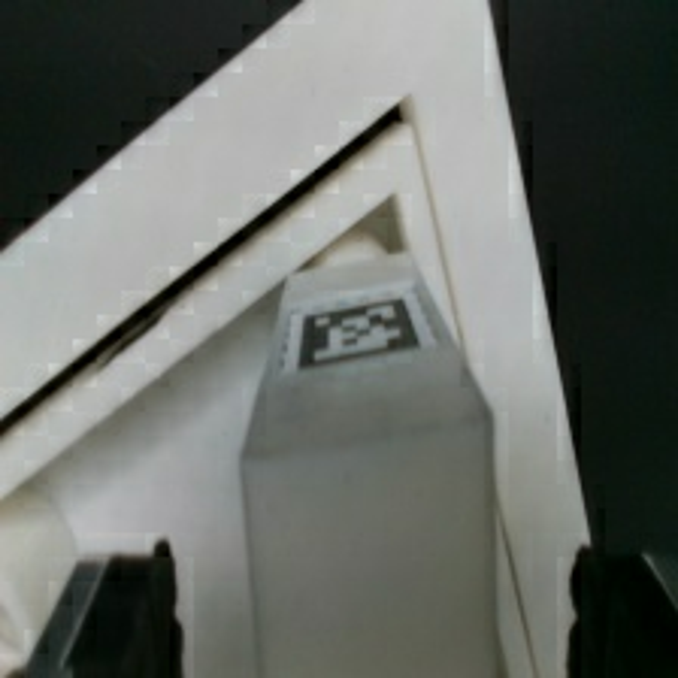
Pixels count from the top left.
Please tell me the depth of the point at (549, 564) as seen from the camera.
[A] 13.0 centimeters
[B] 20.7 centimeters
[A]
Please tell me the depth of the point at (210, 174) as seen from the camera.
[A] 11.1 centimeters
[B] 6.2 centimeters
[A]
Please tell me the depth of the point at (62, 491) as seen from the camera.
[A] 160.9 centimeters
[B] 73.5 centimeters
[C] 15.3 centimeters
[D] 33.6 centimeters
[C]
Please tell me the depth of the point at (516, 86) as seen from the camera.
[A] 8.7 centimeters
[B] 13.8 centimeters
[B]
